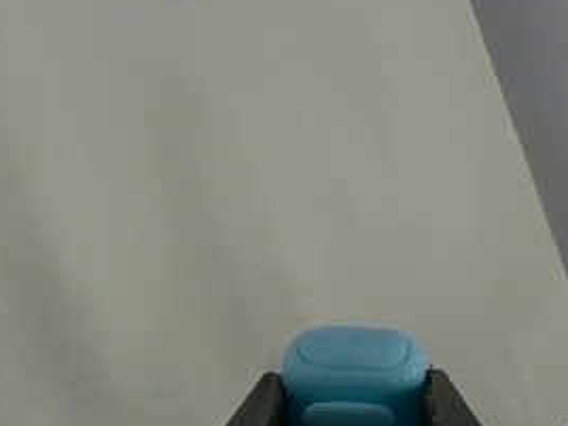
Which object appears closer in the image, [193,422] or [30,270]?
[30,270]

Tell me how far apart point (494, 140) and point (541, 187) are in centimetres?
12.3

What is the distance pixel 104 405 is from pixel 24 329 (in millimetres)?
55

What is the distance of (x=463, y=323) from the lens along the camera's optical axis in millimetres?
606

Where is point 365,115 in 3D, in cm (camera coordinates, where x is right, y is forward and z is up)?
(5.7, 58.3, 6.7)

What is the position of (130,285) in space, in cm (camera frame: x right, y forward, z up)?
(-7.8, 43.6, -3.8)

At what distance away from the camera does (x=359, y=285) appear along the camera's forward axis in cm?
54.4

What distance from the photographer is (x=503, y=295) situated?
646 mm

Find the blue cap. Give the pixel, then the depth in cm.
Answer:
(355, 386), 13.0 cm

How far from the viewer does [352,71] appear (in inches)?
22.99

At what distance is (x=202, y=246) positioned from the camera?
470 millimetres

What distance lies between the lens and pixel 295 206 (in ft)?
1.714

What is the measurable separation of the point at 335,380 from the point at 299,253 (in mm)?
387

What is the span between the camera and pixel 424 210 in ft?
1.983

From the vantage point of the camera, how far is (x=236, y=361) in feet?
1.536

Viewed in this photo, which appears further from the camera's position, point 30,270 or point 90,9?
point 90,9

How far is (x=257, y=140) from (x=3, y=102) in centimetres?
15.5

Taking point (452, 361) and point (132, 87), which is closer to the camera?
point (132, 87)
